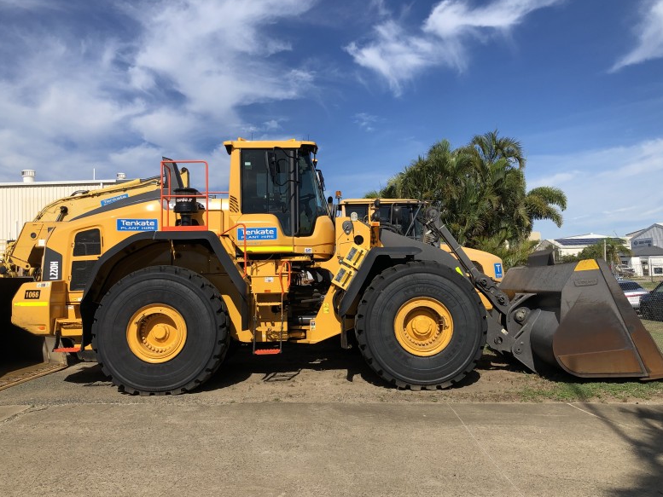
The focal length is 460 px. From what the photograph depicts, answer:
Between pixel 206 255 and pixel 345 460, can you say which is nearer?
pixel 345 460

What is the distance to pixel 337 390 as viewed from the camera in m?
5.87

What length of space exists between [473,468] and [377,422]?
1240 millimetres

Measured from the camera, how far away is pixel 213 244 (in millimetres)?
5795

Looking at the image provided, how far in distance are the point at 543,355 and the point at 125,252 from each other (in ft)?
18.5

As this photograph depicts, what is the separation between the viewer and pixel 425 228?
779cm

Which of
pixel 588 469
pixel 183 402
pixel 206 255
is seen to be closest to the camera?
pixel 588 469

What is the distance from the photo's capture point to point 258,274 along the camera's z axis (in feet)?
19.8

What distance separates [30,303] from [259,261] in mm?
2888

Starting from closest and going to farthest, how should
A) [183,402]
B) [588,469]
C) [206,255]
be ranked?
1. [588,469]
2. [183,402]
3. [206,255]

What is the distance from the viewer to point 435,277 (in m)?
5.81

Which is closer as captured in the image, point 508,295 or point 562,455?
point 562,455

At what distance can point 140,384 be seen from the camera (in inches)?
224

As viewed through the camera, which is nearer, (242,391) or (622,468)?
(622,468)

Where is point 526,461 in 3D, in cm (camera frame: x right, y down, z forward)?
(159, 174, 371)

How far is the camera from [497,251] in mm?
17010

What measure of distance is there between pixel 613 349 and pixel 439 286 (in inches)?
87.2

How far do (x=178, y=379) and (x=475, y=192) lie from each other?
613 inches

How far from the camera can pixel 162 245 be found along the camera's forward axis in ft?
20.8

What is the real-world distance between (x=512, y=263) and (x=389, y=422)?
1352 centimetres

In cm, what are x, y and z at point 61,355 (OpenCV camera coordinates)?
(-448, 178, 770)

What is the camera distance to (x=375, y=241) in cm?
643

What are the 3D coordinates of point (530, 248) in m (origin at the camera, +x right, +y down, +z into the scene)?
(8.06, 0.00, 18.44)
